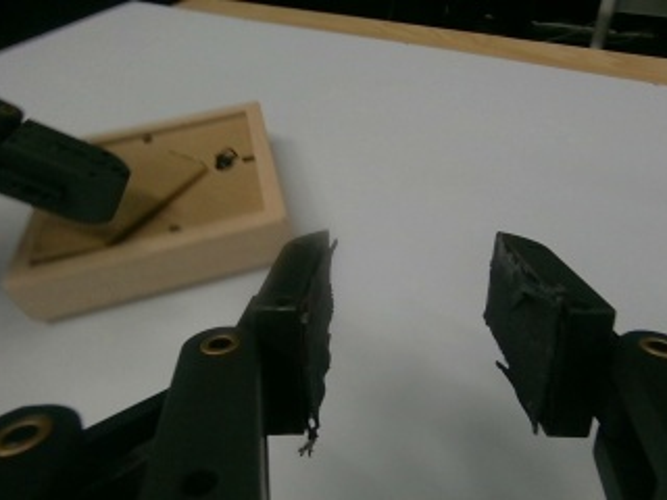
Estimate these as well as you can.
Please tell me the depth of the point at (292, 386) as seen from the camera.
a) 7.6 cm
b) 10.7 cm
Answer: a) 7.6 cm
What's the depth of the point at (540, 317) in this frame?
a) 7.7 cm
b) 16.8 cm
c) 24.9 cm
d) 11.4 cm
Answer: a) 7.7 cm
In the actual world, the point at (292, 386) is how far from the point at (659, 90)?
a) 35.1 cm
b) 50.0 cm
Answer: a) 35.1 cm
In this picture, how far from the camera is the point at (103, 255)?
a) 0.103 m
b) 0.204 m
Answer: b) 0.204 m
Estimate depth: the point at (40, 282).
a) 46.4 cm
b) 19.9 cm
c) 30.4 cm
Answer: b) 19.9 cm
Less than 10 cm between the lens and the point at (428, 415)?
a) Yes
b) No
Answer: b) No
